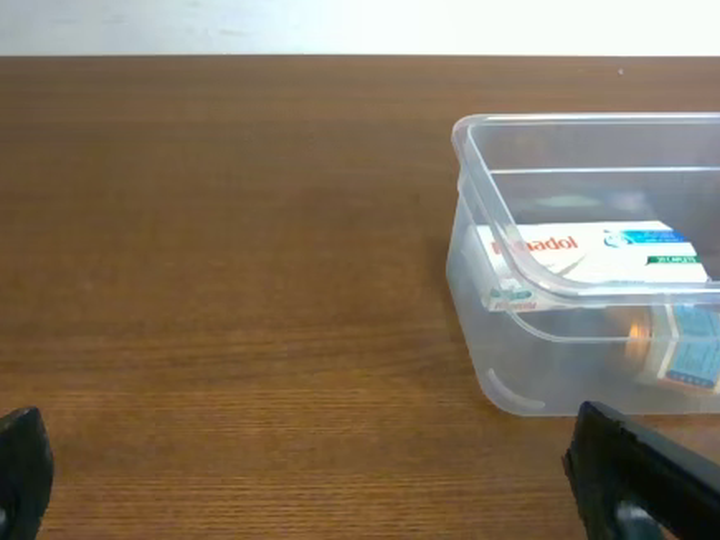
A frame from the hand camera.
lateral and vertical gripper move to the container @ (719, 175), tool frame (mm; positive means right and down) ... (236, 29)
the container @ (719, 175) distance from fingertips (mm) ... 328
